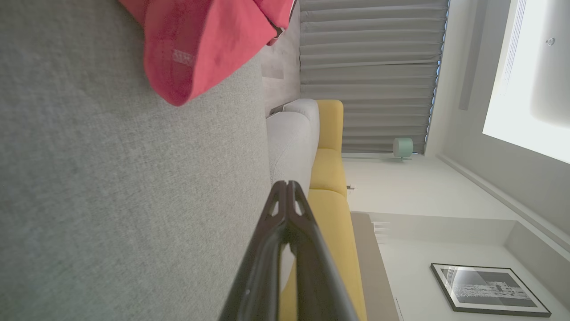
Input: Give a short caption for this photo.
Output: Sideways view of a living room
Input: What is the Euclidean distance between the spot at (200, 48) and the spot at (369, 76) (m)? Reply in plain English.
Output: The distance is about 3.82 metres.
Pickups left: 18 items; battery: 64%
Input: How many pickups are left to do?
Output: There are 18 items left to pick up.
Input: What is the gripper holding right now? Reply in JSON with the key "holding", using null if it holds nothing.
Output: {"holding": null}
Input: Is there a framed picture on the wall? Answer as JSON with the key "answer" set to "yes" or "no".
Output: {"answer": "yes"}
